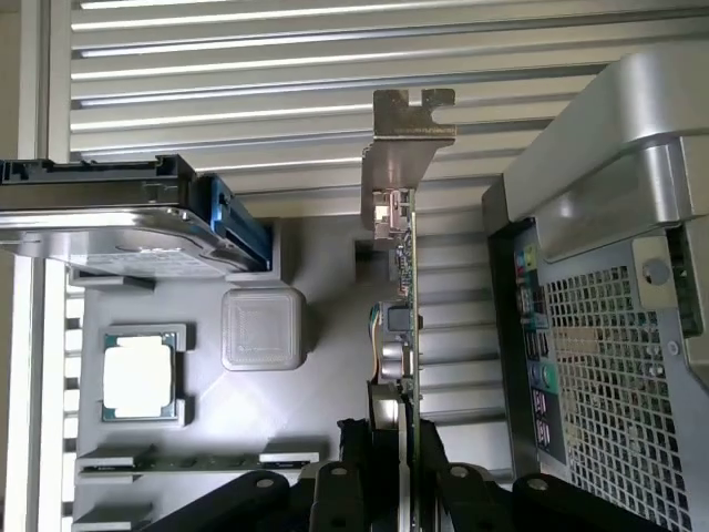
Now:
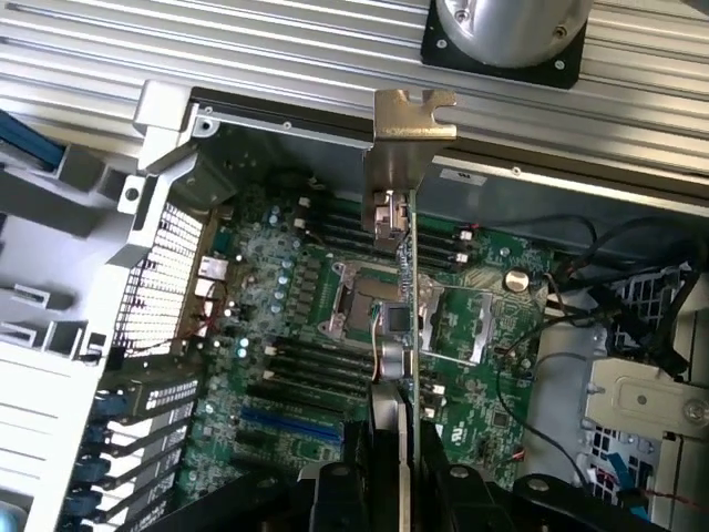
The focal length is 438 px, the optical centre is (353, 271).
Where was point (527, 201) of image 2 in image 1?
out of view
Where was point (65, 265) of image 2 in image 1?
[300, 398]
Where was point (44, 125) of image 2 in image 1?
hidden
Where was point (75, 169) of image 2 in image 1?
[284, 255]
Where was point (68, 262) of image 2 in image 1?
[301, 393]
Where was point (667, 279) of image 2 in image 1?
out of view
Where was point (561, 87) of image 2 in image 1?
out of view
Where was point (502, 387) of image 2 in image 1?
out of view
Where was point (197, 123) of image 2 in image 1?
out of view
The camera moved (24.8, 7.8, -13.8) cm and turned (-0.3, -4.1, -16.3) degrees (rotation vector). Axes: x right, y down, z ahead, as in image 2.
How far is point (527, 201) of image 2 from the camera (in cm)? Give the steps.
Same point in image 1: out of view, so can't triangulate
Estimated depth ≈ 29.9 cm
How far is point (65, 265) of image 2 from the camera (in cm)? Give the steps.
Same point in image 1: (300, 398)
Lens distortion: small
Without the rotation = (300, 398) rotated by (0.3, 4.1, 16.3) degrees = (298, 379)
Disparity in x = 298 − 65 = 233 px
Pixels from centre = 298 − 353 = -55 px
Depth = (focal length × move right − pixels from centre × move ahead) / disparity = (438 × 24.8 − (-55) × (-13.8)) / 233 = (10862.4 − 759) / 233 = 10103.4 / 233 = 43.4 cm
